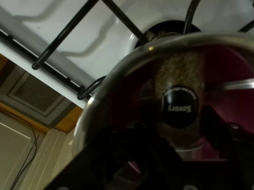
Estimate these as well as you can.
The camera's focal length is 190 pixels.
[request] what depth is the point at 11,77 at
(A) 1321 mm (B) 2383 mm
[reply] A
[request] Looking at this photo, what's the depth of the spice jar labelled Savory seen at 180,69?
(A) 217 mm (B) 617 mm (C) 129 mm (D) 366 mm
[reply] C
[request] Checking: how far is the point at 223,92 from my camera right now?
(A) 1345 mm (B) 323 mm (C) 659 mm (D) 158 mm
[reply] D
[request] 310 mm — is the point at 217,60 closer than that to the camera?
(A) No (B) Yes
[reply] B
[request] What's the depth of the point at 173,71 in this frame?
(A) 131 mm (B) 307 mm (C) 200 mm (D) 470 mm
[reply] A
